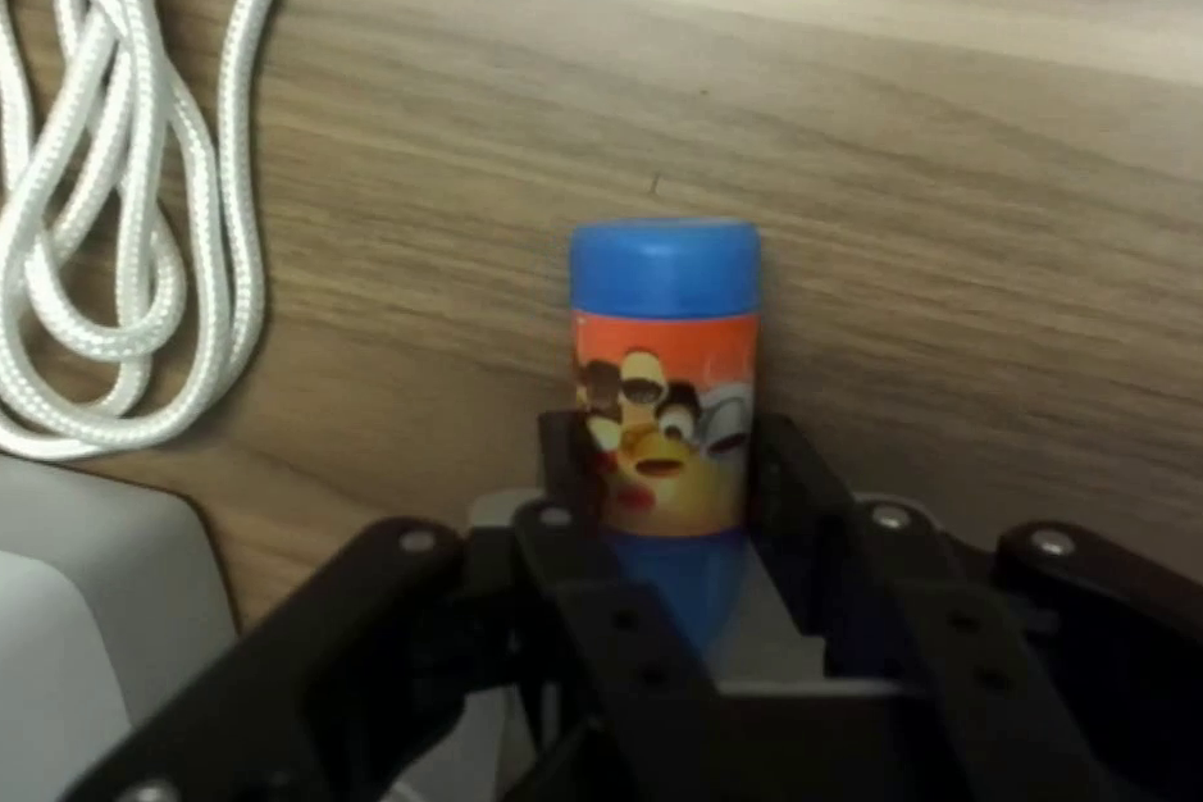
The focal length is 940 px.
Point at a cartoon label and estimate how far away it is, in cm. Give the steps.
Location: (662, 370)
Edge pixels: (663, 536), (666, 321)
Size in pixels = sqrt((666 - 663)**2 + (536 - 321)**2) = 215 px
True size ~ 3.7 cm
Depth = focal length * true size / size in pixels = 940 * 3.7 / 215 = 16.2 cm
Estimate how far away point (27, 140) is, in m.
0.196
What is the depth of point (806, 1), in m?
0.166
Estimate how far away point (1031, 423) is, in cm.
17.1
